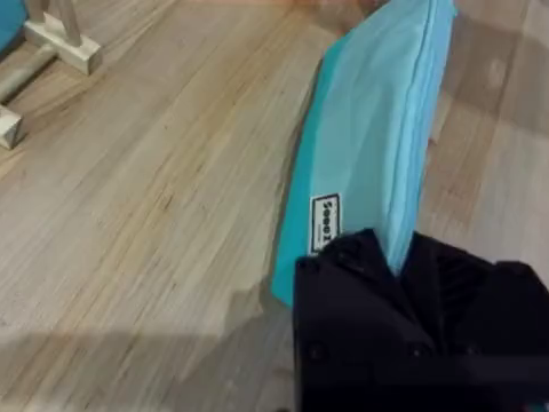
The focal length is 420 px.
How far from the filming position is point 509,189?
0.331 m

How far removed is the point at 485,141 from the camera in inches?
13.57

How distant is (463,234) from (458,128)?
95mm

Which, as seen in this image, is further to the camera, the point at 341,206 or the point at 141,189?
the point at 141,189

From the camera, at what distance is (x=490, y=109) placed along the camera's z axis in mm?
361

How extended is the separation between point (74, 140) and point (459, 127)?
28.8cm

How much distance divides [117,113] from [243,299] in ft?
0.461

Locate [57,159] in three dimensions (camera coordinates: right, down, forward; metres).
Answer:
(-0.125, -0.027, 0.246)

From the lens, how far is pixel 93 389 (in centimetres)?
20.6

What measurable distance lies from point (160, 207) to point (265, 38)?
161 millimetres

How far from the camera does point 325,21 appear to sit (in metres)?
0.348

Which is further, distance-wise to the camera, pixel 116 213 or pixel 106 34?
pixel 106 34

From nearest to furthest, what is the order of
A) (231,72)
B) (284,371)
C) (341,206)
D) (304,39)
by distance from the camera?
(341,206)
(284,371)
(231,72)
(304,39)

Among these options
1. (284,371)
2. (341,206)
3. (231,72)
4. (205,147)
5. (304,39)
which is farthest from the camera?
(304,39)

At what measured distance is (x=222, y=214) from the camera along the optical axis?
25.9 cm

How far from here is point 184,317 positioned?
0.230 meters

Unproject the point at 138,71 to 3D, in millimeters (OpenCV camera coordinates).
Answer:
(-90, -90, 282)

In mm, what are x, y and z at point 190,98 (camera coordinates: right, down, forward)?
(-57, -72, 285)

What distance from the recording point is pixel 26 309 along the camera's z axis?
212mm

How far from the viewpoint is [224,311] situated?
0.236 meters

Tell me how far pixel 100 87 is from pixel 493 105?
32.0 cm

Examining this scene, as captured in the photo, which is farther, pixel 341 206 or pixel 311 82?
pixel 311 82
